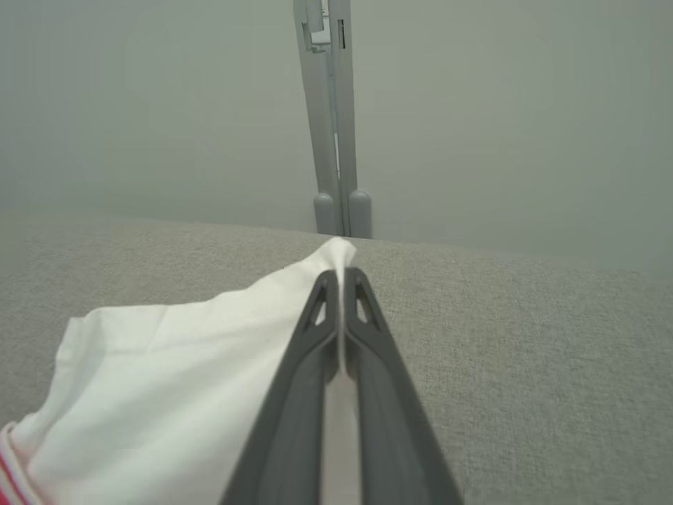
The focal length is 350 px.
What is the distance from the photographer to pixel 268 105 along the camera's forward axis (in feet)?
1.83

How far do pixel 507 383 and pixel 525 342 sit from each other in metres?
0.04

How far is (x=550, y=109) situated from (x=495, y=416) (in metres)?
0.46

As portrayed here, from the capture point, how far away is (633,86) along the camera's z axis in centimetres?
44.1

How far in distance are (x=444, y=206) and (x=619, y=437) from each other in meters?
0.48

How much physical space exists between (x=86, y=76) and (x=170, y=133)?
6.69 inches

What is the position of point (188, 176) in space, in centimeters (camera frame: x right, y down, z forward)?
(-29.4, -15.2, 68.2)

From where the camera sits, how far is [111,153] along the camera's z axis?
690mm

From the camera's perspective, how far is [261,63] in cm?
51.8

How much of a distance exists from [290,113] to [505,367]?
19.33 inches

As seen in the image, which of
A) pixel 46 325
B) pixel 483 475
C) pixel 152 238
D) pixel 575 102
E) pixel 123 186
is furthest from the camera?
pixel 123 186

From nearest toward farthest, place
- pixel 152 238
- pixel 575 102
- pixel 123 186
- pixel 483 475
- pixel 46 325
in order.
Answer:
pixel 483 475 → pixel 46 325 → pixel 152 238 → pixel 575 102 → pixel 123 186

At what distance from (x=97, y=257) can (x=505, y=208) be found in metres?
0.59

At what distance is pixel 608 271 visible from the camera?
0.29 meters

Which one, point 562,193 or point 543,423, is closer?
point 543,423

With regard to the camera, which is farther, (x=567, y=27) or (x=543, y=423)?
(x=567, y=27)

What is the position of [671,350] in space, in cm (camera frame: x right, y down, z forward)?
(21.8, 6.4, 22.1)

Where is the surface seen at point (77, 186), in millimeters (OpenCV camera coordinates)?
(-593, -152, 767)

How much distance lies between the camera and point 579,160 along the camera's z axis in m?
0.52

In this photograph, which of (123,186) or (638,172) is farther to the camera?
(123,186)

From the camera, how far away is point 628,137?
0.48 metres

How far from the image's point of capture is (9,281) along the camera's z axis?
0.31 m

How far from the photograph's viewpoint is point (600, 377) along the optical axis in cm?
20.7
